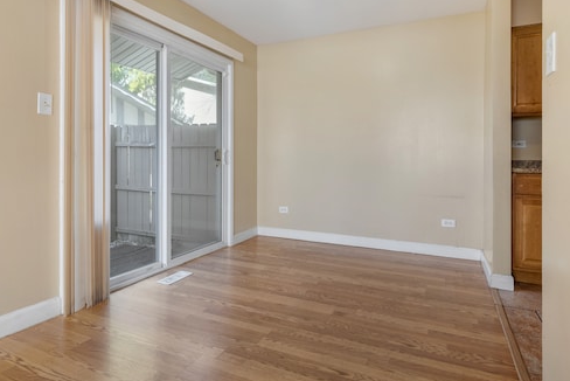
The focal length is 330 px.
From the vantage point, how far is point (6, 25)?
6.42 ft

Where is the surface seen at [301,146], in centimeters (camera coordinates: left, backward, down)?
(-22, -448, -60)

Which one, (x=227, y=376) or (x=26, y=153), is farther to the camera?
(x=26, y=153)

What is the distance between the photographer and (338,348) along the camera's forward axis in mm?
1978

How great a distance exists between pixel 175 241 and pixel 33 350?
5.53ft

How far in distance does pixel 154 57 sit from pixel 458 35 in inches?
126

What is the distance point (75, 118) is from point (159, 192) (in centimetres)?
111

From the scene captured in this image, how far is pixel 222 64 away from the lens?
13.0ft

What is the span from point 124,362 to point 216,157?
2.60 m

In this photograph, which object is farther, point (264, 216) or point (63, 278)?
point (264, 216)

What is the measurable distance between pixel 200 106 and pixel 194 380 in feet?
9.47

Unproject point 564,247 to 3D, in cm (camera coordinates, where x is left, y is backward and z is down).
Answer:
(-94, -116, 19)

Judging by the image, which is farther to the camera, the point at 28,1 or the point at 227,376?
the point at 28,1

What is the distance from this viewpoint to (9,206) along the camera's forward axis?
2.06 metres

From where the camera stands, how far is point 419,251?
3934 mm

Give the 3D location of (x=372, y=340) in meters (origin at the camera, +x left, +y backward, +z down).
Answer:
(-0.52, -2.07, 0.89)

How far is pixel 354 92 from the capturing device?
4122 mm

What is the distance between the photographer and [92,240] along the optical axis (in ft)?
8.12

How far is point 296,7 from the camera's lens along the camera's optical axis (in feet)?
11.2

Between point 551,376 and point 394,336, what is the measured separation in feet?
2.94

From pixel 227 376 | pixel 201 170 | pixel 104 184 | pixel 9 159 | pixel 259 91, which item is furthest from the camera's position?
pixel 259 91

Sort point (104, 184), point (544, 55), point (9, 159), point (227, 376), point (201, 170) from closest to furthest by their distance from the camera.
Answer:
1. point (544, 55)
2. point (227, 376)
3. point (9, 159)
4. point (104, 184)
5. point (201, 170)

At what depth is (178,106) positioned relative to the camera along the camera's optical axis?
3.45 meters
